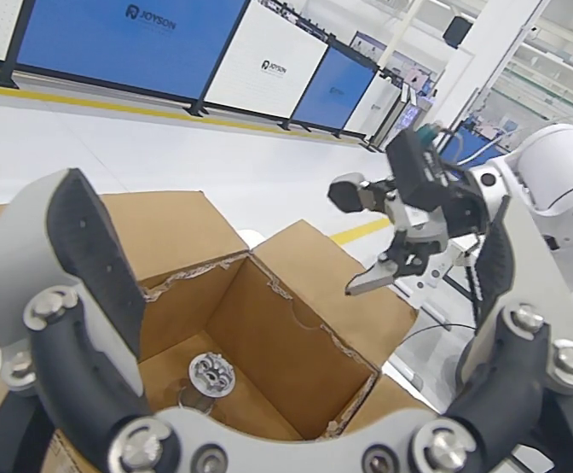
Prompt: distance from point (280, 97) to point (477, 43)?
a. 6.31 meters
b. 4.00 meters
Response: b

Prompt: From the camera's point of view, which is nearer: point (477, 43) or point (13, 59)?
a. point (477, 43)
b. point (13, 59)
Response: b

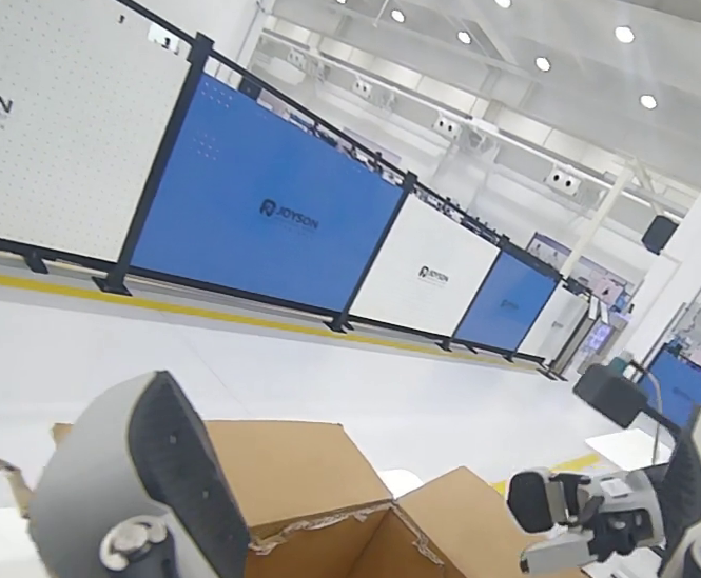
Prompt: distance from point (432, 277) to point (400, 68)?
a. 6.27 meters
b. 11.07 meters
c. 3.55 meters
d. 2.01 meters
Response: a

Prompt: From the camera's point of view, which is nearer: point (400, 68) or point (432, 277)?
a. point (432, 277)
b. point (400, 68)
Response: a

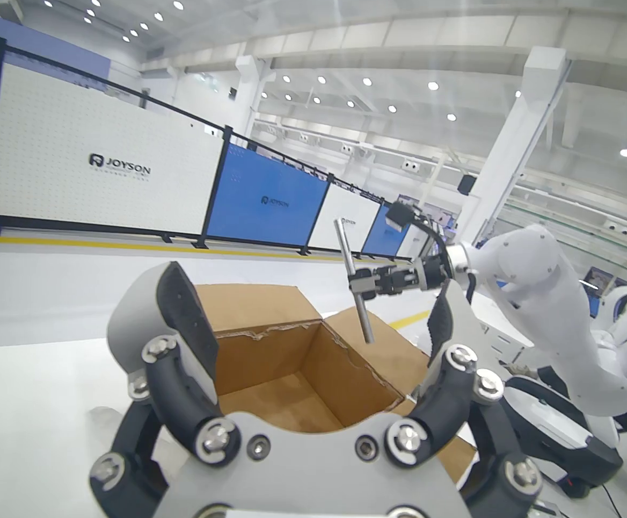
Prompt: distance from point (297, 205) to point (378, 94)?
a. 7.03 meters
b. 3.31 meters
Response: a

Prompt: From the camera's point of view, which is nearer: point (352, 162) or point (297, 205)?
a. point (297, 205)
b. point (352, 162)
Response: a

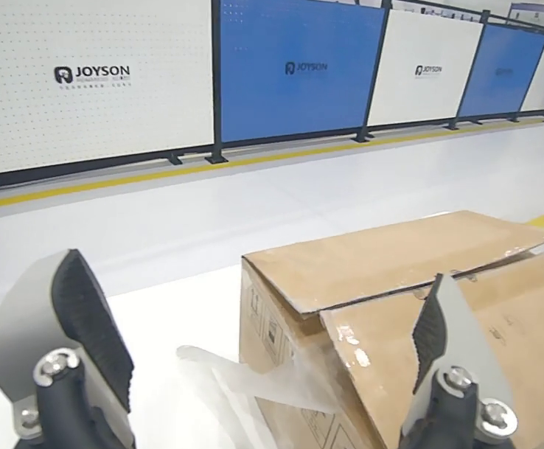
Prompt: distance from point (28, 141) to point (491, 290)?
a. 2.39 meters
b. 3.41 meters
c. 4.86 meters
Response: a

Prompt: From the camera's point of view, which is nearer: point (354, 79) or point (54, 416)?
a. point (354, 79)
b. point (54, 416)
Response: b

